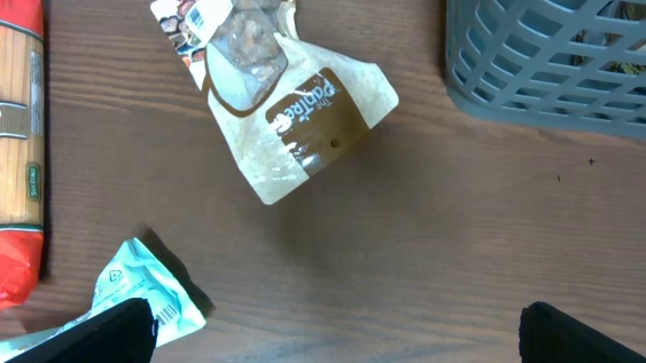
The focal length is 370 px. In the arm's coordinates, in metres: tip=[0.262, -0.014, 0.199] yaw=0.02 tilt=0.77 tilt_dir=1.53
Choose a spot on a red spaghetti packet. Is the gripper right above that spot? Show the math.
Red spaghetti packet: at (4, 155)
Where the gripper would land: (320, 311)
Error right in the image ≈ -0.252 m
Error up in the image ≈ 0.115 m
Image right, in the arm's axes = (cos(yaw), sin(yaw)) = (cos(0.02), sin(0.02)) = (1.000, 0.020)
Image up, in the arm's axes = (-sin(yaw), cos(yaw)) = (-0.020, 1.000)
Move = error right * image right + error up * image up = -0.252 * (1.000, 0.020) + 0.115 * (-0.020, 1.000) = (-0.254, 0.110) m
Target = tip + move = (0.262, -0.014) + (-0.254, 0.110) = (0.008, 0.096) m
Distance to move = sqrt((-0.254)^2 + 0.110^2) = 0.277 m
Lined up (within 0.02 m)? 0.277 >= 0.02, so no
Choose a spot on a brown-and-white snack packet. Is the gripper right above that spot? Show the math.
Brown-and-white snack packet: at (303, 120)
Where the gripper would land: (320, 311)
Error right in the image ≈ -0.018 m
Error up in the image ≈ 0.150 m
Image right, in the arm's axes = (cos(yaw), sin(yaw)) = (cos(0.02), sin(0.02)) = (1.000, 0.020)
Image up, in the arm's axes = (-sin(yaw), cos(yaw)) = (-0.020, 1.000)
Move = error right * image right + error up * image up = -0.018 * (1.000, 0.020) + 0.150 * (-0.020, 1.000) = (-0.021, 0.150) m
Target = tip + move = (0.262, -0.014) + (-0.021, 0.150) = (0.241, 0.136) m
Distance to move = sqrt((-0.021)^2 + 0.150^2) = 0.151 m
Lined up (within 0.02 m)? 0.151 >= 0.02, so no
